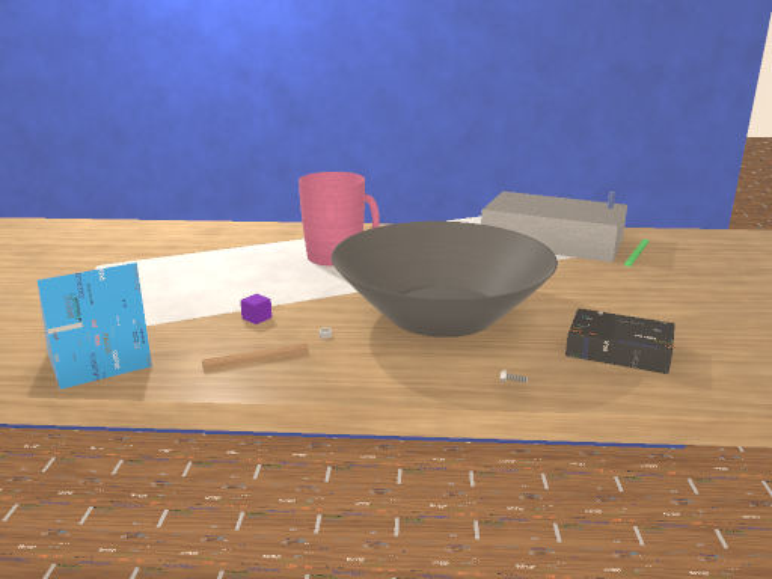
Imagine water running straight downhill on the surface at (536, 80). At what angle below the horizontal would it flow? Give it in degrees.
90°
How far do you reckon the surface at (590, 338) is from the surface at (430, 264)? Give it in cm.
24.7 centimetres
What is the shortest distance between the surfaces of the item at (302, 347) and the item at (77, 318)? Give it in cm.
5.0 centimetres
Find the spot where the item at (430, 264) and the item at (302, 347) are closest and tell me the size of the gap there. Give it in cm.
7.7 centimetres
